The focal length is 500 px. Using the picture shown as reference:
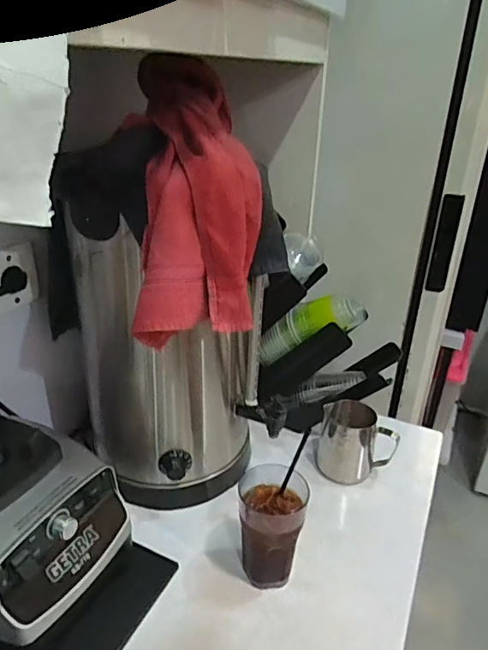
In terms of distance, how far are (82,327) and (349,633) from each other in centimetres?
52.0

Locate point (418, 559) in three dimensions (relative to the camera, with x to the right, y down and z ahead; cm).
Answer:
(24.4, 32.9, 69.7)

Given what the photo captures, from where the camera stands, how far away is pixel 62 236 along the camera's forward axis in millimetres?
642

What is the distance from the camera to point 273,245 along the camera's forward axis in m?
0.61

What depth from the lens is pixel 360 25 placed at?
880 mm

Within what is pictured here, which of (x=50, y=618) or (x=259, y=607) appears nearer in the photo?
(x=50, y=618)

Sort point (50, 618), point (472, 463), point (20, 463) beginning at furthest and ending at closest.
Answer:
1. point (472, 463)
2. point (20, 463)
3. point (50, 618)

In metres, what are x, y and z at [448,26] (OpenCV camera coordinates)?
(0.315, -0.461, 0.766)

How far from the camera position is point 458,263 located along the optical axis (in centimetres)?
135.3

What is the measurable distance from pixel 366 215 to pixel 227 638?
74.1cm

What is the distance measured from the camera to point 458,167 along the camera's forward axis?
2.631 feet

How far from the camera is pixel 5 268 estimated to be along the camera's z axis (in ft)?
2.16

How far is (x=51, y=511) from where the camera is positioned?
0.53 meters

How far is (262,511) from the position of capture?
62.0cm

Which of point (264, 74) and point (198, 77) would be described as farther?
point (264, 74)

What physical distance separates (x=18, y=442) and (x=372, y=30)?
86.4cm

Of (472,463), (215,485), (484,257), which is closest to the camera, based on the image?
(215,485)

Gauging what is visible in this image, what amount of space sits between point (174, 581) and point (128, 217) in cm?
46.4

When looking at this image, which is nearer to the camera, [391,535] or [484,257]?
[391,535]

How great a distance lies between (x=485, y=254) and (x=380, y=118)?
773mm

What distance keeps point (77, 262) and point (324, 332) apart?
0.40m

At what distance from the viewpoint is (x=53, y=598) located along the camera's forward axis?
0.53m

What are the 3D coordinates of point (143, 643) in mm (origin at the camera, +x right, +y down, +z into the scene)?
(-116, 368, 574)
